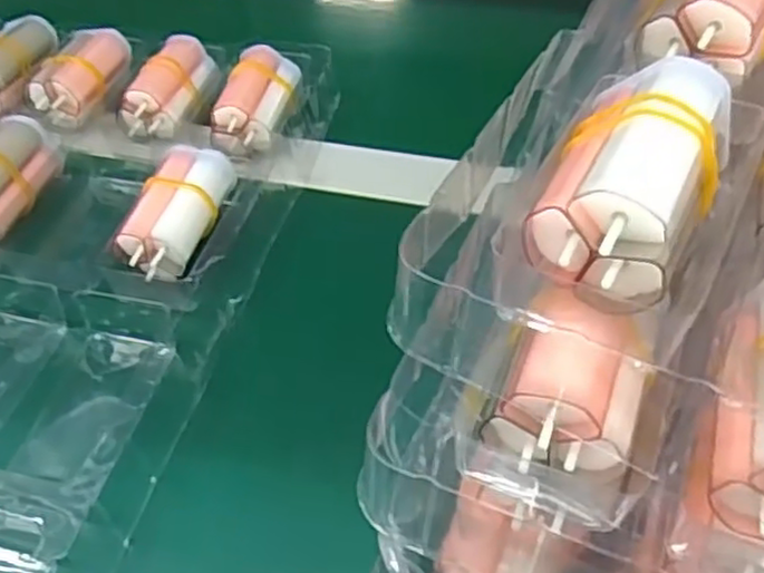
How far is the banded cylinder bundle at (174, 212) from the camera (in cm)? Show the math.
Edge pixels: (222, 153), (146, 280)
Real size ≈ 6.8 cm
Size in pixels = √((222 - 146)² + (280 - 153)²) = 148 px
Focal length ≈ 760 px
Distance from the camera = focal length × real size / size in pixels = 760 × 6.8 / 148 = 34.9 cm
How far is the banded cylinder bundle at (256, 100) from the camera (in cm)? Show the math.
Edge pixels: (280, 53), (228, 153)
Real size ≈ 6.0 cm
Size in pixels = √((280 - 228)² + (153 - 53)²) = 113 px
Distance from the camera = focal length × real size / size in pixels = 760 × 6.0 / 113 = 40.4 cm
